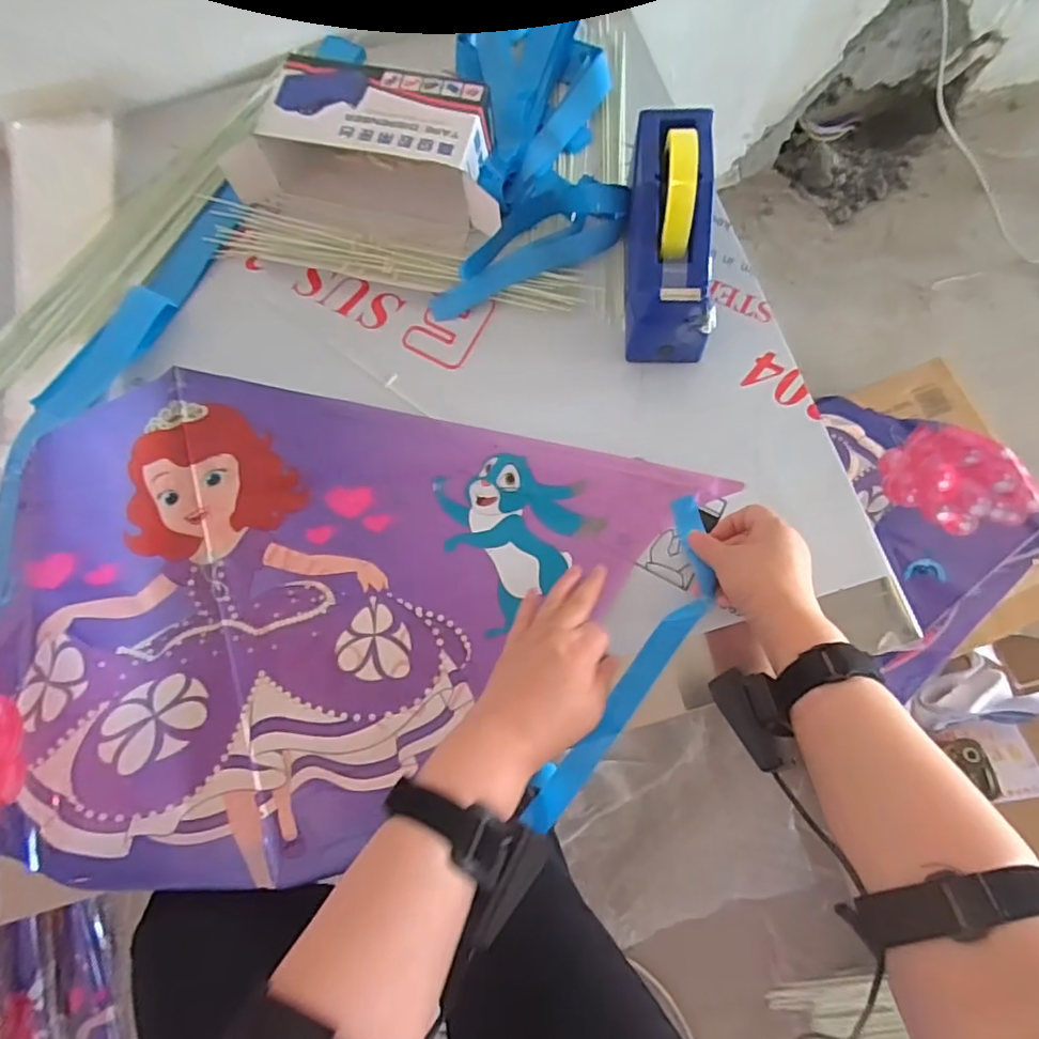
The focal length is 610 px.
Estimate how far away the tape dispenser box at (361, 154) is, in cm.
62.2
